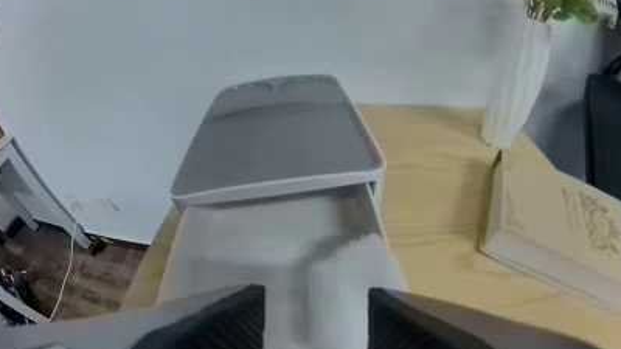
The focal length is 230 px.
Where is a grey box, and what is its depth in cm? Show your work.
Pixel: (275, 140)
Endpoints: (189, 147), (365, 127)
Span in the image = √((365 - 189)² + (147 - 127)²) = 177 px
Physical span ≈ 20.3 cm
Distance = focal length · physical span / span in the image = 230 · 20.3 / 177 = 26.4 cm
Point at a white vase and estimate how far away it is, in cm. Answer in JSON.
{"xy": [517, 78], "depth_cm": 27.6}
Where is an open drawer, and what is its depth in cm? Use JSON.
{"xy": [213, 244], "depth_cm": 24.0}
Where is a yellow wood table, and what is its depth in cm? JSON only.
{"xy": [437, 182], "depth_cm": 30.7}
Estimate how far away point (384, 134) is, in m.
0.400
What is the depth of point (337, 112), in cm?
28.9
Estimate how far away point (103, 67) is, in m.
0.434
